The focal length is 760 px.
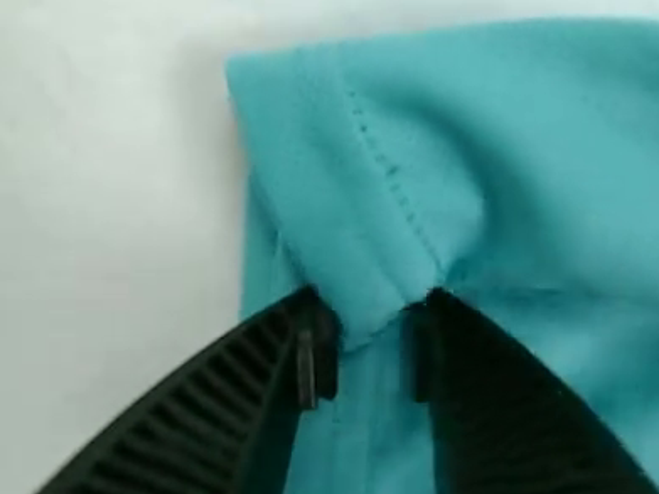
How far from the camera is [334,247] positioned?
129 mm

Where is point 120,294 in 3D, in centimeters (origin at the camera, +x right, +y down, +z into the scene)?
(-3.9, 0.9, 14.7)

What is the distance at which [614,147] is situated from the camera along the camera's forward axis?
0.120 m

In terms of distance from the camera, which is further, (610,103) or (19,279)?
(19,279)

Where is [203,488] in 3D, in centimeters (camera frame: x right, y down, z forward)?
(-1.4, 2.7, 9.0)

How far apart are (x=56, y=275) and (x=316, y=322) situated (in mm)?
55

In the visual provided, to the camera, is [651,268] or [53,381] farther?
[53,381]

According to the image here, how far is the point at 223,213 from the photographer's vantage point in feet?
0.457

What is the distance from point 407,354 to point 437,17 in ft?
0.190

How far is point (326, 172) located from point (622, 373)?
62 mm

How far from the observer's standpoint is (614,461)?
9.0 cm

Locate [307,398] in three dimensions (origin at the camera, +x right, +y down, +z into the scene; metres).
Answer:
(-0.003, 0.024, 0.122)

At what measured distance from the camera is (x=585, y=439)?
0.094 m

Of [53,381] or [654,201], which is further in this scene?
[53,381]

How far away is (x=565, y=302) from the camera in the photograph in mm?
130

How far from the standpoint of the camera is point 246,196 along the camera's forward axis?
0.137 metres

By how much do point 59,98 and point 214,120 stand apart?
0.028 meters

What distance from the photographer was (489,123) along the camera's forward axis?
0.393 ft

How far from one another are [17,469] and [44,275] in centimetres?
4.3

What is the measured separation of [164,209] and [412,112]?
5.0 centimetres

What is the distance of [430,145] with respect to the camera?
12.4 cm
